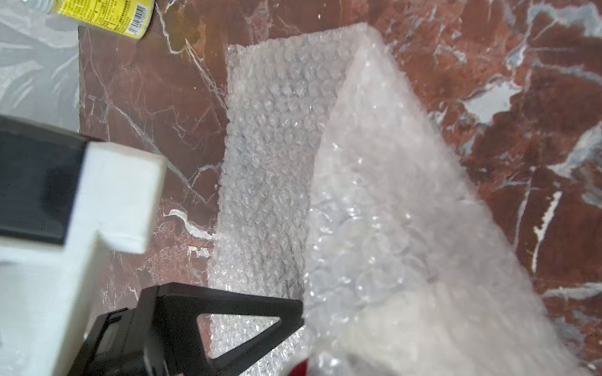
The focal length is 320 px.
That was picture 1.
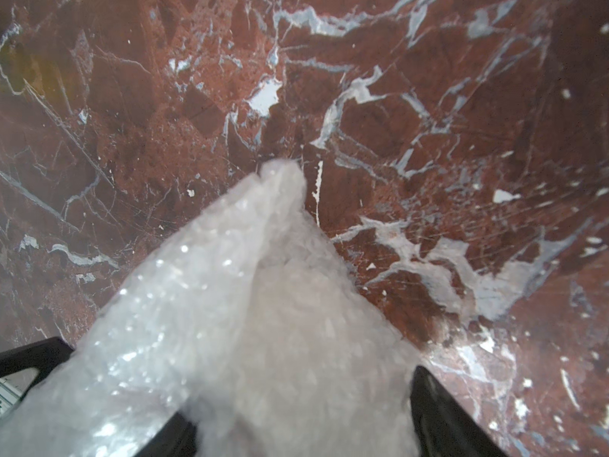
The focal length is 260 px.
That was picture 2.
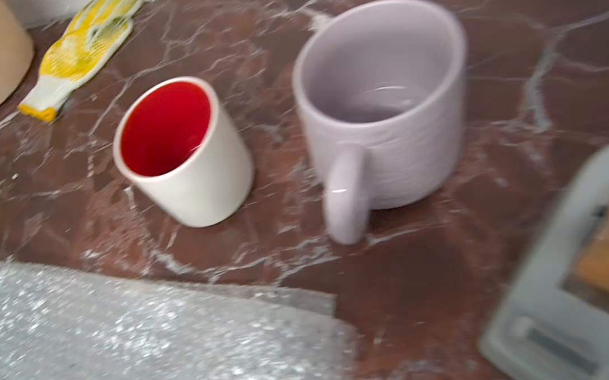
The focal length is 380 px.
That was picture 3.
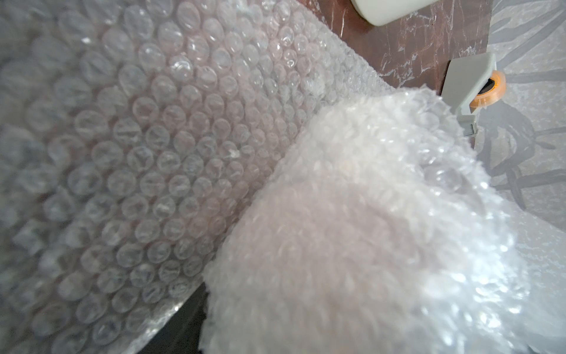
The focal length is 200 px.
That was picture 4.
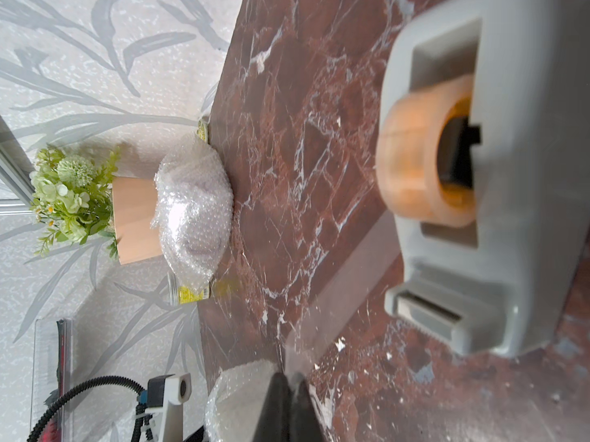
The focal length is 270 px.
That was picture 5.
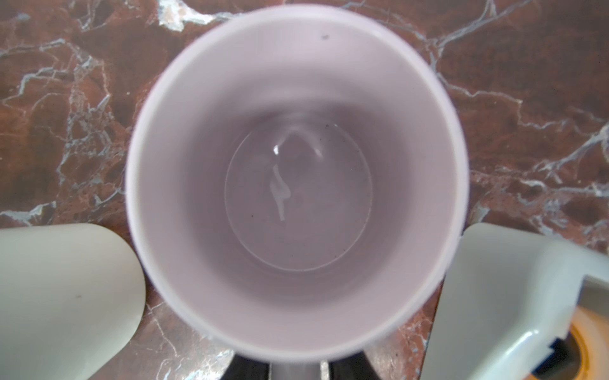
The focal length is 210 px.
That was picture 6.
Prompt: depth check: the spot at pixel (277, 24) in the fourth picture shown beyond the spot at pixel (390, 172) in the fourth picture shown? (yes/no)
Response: yes

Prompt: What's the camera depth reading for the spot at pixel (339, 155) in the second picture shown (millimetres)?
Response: It's 124mm away.

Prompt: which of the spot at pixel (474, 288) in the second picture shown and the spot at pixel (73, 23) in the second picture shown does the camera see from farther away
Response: The spot at pixel (73, 23) in the second picture shown, I'd say.

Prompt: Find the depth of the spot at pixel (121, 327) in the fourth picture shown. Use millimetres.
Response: 85mm, roughly.

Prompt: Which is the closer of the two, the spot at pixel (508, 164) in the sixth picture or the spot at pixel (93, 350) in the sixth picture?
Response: the spot at pixel (93, 350) in the sixth picture

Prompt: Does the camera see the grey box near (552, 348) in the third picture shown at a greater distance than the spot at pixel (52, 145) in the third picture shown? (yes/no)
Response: no

